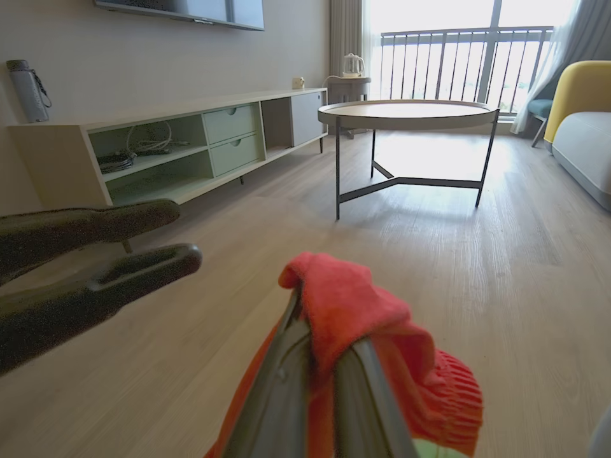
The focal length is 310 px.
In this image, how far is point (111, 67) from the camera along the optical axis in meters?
1.363

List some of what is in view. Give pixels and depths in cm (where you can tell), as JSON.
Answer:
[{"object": "low TV cabinet", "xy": [179, 140], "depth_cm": 150.5}, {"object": "round coffee table", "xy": [408, 114], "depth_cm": 116.1}, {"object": "clothing", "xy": [357, 305]}]

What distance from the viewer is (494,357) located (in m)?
0.709

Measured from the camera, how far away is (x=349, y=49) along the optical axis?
2.980 m

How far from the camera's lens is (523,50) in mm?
2723

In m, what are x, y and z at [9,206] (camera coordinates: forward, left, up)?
(1.162, 1.085, 0.083)

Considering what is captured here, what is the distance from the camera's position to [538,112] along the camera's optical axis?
8.197ft

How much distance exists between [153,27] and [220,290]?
132.7cm

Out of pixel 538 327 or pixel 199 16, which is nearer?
pixel 538 327

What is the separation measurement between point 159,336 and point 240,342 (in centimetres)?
23.5

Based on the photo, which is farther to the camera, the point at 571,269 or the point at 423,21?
the point at 423,21

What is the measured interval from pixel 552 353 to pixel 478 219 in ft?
2.440

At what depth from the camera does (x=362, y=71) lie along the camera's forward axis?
295.0cm

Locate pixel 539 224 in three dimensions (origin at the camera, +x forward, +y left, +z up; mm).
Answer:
(1256, -973, 17)

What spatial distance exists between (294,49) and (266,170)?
1141 millimetres

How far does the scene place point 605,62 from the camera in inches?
71.12

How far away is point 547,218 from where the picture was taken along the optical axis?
4.273 ft

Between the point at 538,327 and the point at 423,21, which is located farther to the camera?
the point at 423,21
